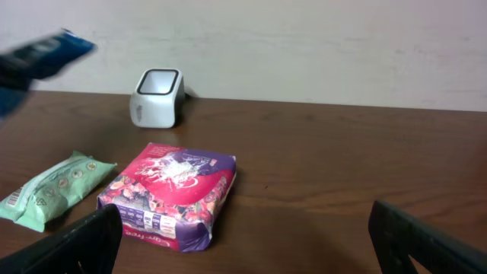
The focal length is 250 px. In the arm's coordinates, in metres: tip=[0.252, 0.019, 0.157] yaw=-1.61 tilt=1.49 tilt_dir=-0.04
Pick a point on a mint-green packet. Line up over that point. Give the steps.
Mint-green packet: at (55, 190)
Going straight down, the gripper lands: below the image
Error right in the image ≈ -0.231 m
Error up in the image ≈ 0.163 m
Image right, in the arm's axes = (cos(yaw), sin(yaw)) = (cos(-1.61), sin(-1.61)) = (-0.039, -0.999)
Image up, in the arm's axes = (-sin(yaw), cos(yaw)) = (0.999, -0.039)
Move = error right · image right + error up · image up = -0.231 · (-0.039, -0.999) + 0.163 · (0.999, -0.039) = (0.172, 0.224) m
Target = tip + move = (0.252, 0.019) + (0.172, 0.224) = (0.424, 0.243) m
Length of the move = √(0.172² + 0.224²) = 0.282 m
Already lined up (within 0.02 m)? 0.282 ≥ 0.02, so no
